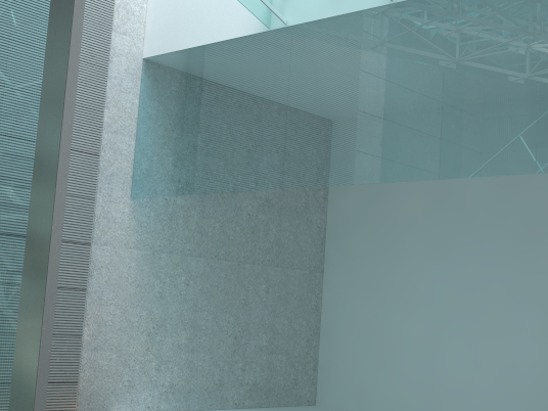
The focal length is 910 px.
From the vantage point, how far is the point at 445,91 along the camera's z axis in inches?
197

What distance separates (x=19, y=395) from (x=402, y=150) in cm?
352

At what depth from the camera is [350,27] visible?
5.53 metres

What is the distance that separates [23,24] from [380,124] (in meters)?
3.36

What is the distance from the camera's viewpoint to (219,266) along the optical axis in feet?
24.3

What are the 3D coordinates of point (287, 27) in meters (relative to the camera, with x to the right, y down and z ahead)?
(0.09, -1.16, 5.89)

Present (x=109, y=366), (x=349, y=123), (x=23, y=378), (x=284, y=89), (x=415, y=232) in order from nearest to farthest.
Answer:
(x=23, y=378), (x=349, y=123), (x=284, y=89), (x=109, y=366), (x=415, y=232)

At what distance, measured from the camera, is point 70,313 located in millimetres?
6113

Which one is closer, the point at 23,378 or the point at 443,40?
the point at 23,378

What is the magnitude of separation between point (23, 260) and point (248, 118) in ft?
13.5

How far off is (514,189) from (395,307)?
147 centimetres

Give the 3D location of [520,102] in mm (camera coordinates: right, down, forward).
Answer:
(1282, -533, 4665)

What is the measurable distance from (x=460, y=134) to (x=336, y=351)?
3702mm

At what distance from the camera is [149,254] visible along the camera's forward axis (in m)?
6.88

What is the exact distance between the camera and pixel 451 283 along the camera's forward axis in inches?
293

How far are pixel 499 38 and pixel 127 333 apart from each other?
3.49 m

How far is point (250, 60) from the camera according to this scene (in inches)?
240

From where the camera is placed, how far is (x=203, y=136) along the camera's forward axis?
6303 millimetres

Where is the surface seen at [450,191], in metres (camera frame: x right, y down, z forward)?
(1.48, -0.12, 7.57)

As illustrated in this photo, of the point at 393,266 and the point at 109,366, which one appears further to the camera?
the point at 393,266

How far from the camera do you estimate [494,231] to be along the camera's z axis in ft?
23.7

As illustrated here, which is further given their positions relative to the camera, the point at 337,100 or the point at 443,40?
the point at 337,100

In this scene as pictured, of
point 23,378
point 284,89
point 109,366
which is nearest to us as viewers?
point 23,378
